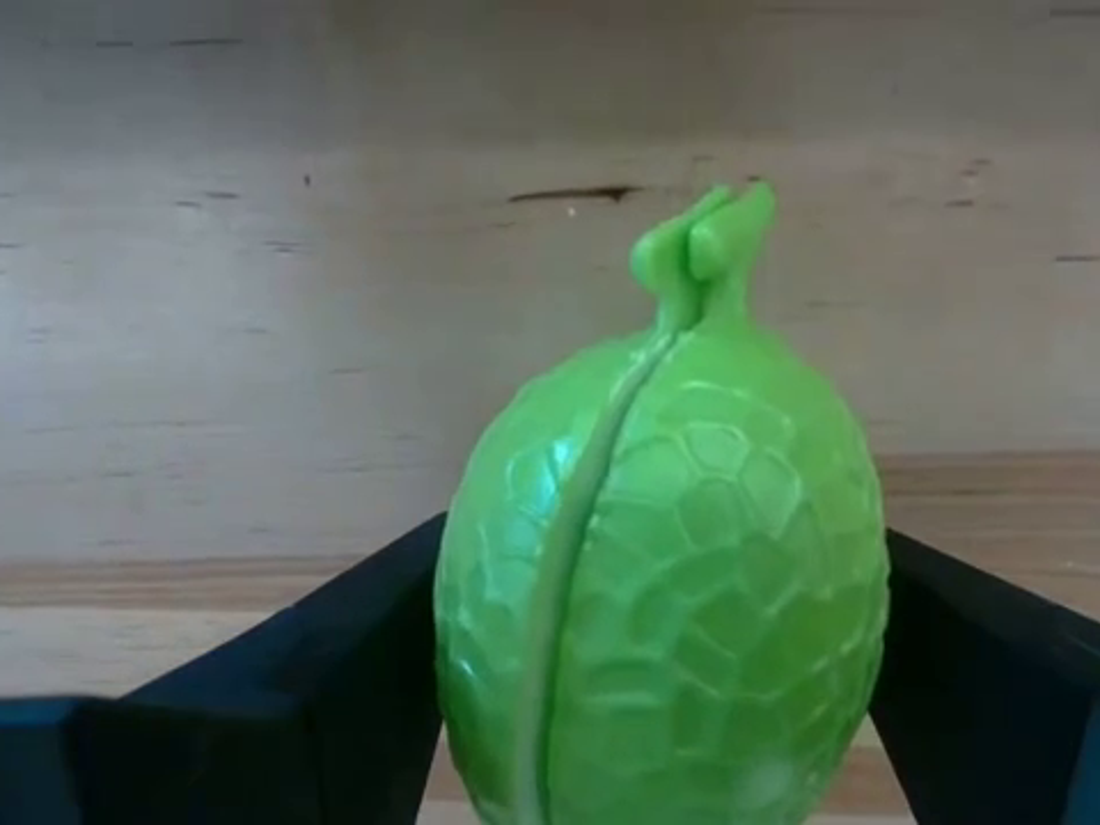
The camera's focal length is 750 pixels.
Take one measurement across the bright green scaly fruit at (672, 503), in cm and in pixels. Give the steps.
Actual size ≈ 4.6 cm
Edge pixels: (452, 503), (881, 503)
Apparent size = 881 - 452 = 429 px
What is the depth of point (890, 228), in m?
0.10
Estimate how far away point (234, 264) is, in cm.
10.6
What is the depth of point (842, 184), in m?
0.10
